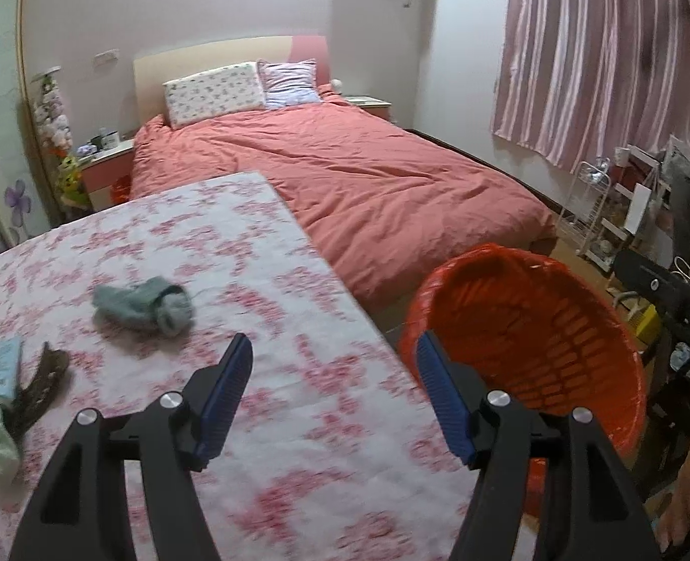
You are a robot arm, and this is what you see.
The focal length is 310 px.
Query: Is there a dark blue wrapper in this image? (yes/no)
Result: No.
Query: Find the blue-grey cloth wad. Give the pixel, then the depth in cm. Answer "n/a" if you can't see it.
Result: (144, 305), 20 cm
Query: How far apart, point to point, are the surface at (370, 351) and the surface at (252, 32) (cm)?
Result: 237 cm.
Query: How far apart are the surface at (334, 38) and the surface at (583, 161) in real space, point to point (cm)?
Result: 207 cm.
